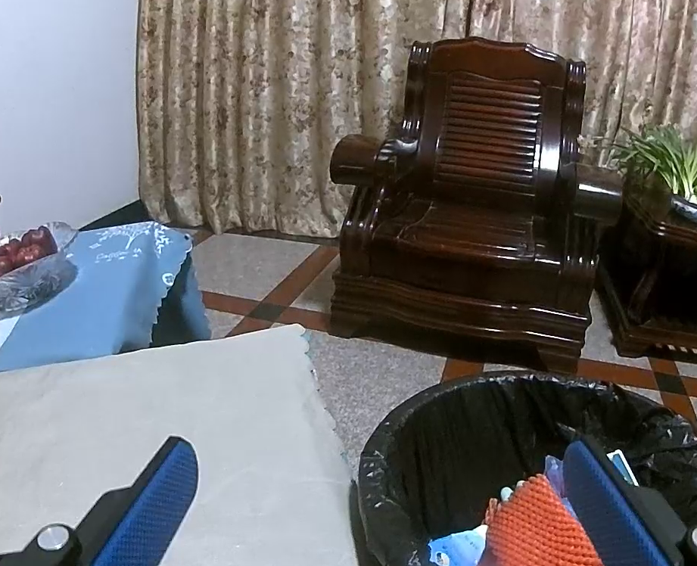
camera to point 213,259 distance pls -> It's roughly 82.6 inches from the lens.
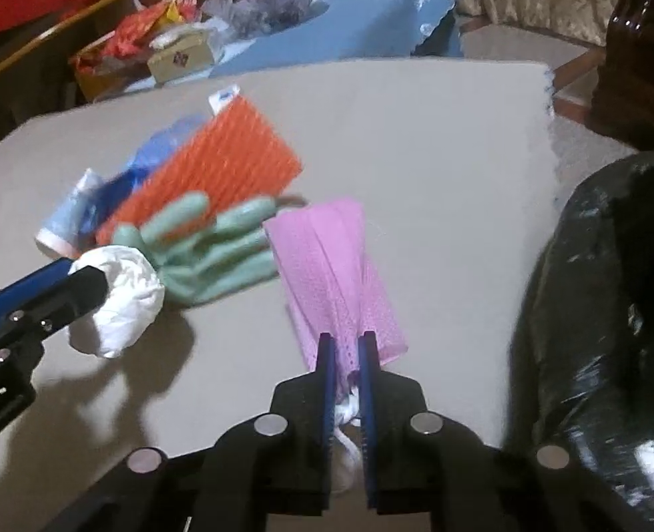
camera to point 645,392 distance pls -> It's roughly 8.6 inches from the lens.
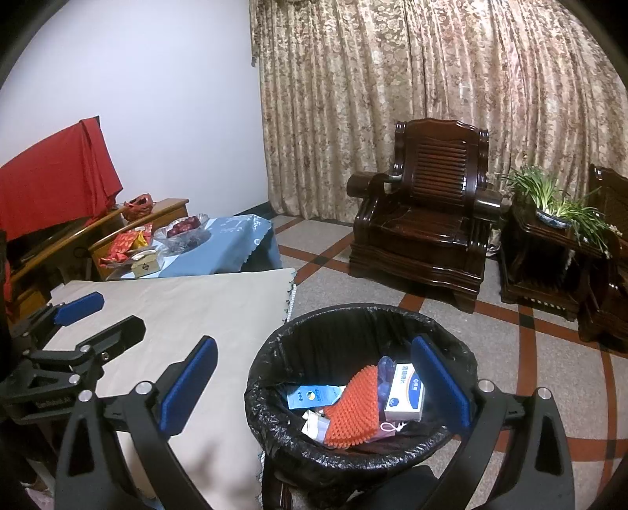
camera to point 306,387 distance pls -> It's roughly 16.4 inches from the lens.
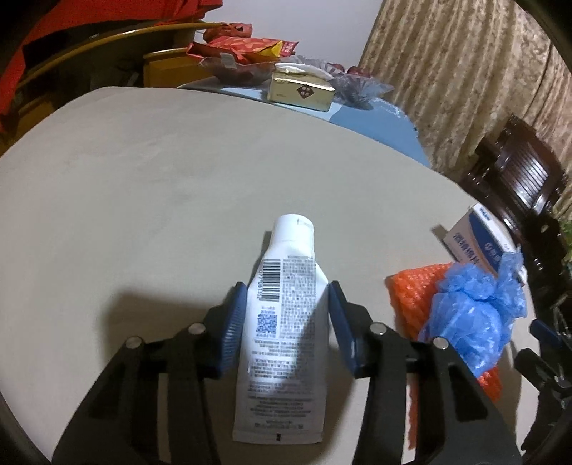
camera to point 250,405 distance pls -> It's roughly 3.2 inches from the lens.
